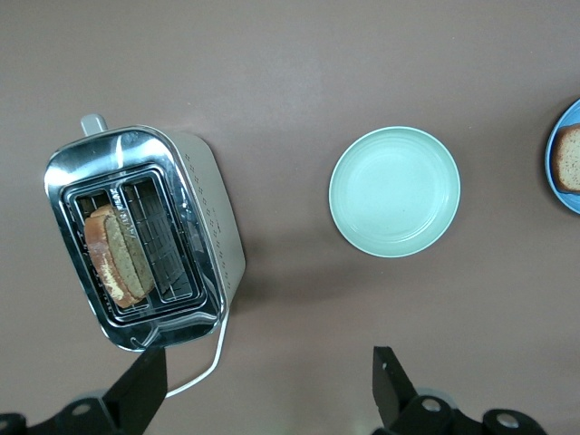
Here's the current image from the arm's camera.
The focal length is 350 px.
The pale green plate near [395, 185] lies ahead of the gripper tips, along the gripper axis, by 392 millimeters.
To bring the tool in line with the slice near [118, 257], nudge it left.
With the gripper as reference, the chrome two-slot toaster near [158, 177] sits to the left.
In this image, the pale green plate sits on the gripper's right.
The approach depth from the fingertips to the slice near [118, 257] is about 185 millimeters.
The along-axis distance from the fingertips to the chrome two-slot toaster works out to 209 millimeters.
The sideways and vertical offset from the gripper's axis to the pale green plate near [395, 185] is 169 millimeters right and 84 millimeters up.
